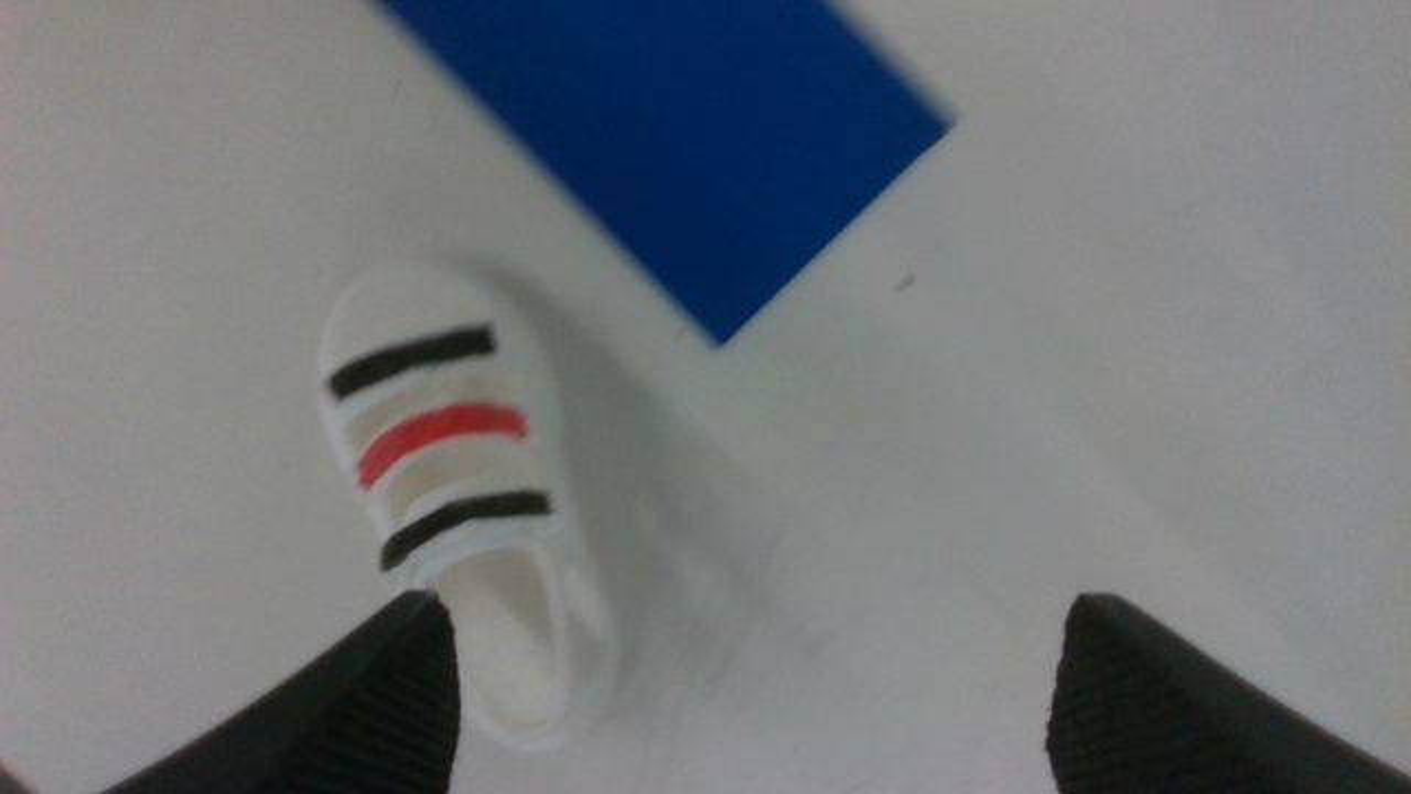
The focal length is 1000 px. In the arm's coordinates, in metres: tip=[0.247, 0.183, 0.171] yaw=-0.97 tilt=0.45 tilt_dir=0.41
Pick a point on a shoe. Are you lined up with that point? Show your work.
Shoe: pixel (453, 506)
Spot straight below the gripper: (679, 560)
Error right in the image ≈ -0.052 m
Error up in the image ≈ 0.016 m
Image right, in the arm's axes = (cos(yaw), sin(yaw)) = (cos(-0.97), sin(-0.97)) = (0.565, -0.825)
Image up, in the arm's axes = (-sin(yaw), cos(yaw)) = (0.825, 0.565)
Move = error right * image right + error up * image up = -0.052 * (0.565, -0.825) + 0.016 * (0.825, 0.565) = (-0.016, 0.052) m
New position = tip + move = (0.247, 0.183) + (-0.016, 0.052) = (0.231, 0.235) m
Length of the move = sqrt((-0.016)^2 + 0.052^2) = 0.054 m
Lined up (within 0.02 m)? 0.054 >= 0.02, so no
